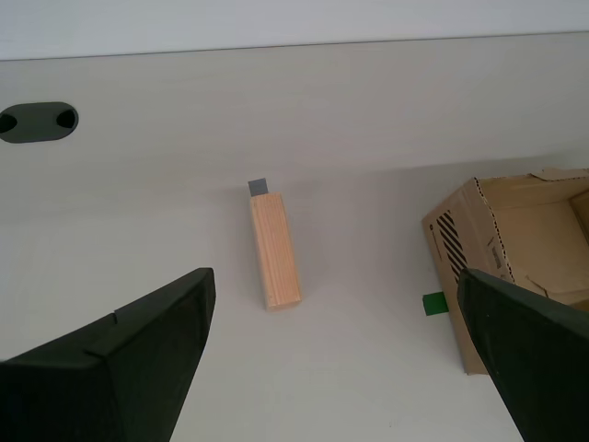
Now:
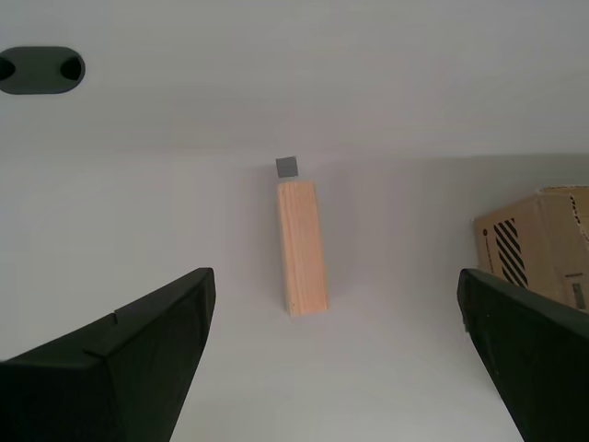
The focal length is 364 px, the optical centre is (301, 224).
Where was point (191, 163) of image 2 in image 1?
[175, 190]
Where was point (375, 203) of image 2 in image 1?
[337, 211]
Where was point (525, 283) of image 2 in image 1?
[465, 262]
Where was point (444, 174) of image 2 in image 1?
[394, 183]
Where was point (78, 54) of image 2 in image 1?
[73, 107]
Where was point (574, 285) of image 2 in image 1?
[493, 250]
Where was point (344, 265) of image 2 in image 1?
[314, 266]
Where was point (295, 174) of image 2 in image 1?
[266, 191]
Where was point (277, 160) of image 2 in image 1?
[249, 182]
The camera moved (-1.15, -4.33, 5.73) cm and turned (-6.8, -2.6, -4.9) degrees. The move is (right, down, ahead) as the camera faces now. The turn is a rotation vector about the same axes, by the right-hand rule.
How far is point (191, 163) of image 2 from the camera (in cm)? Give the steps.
Match in image 1: (175, 190)
Lens distortion: small
With the camera's turn undone = (175, 190) rotated by (6.8, 2.6, 4.9) degrees = (196, 136)
Parallax in y = 136 − 163 = -27 px
Pixels from centre = 136 − 224 = -88 px
Depth = (focal length × move down − pixels from centre × move ahead) / parallax = (364 × (-4.33) − (-88) × 5.73) / (-27) = (-1576.12 − (-504.24)) / (-27) = -1071.88 / (-27) = 39.7 cm
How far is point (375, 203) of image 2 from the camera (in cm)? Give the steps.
Match in image 1: (337, 211)
Lens distortion: small
With the camera's turn undone = (337, 211) rotated by (6.8, 2.6, 4.9) degrees = (357, 171)
Parallax in y = 171 − 203 = -32 px
Pixels from centre = 171 − 224 = -53 px
Depth = (focal length × move down − pixels from centre × move ahead) / parallax = (364 × (-4.33) − (-53) × 5.73) / (-32) = (-1576.12 − (-303.69)) / (-32) = -1272.43 / (-32) = 39.8 cm
